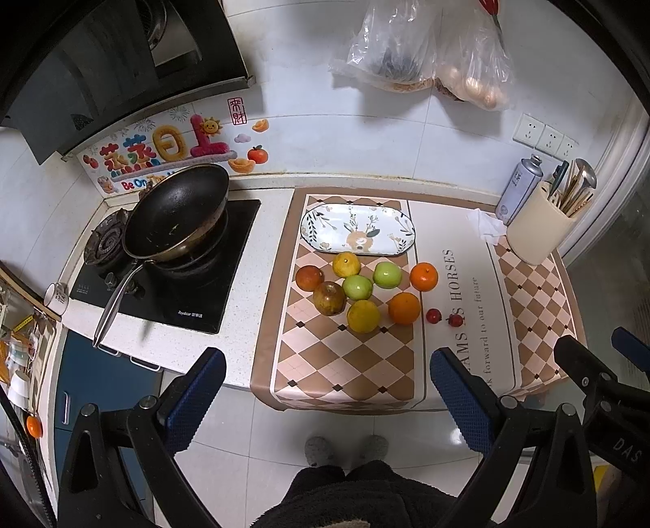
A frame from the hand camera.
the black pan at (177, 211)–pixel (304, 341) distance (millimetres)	497
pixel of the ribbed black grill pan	Not visible.
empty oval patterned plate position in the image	(358, 228)
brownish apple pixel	(329, 299)
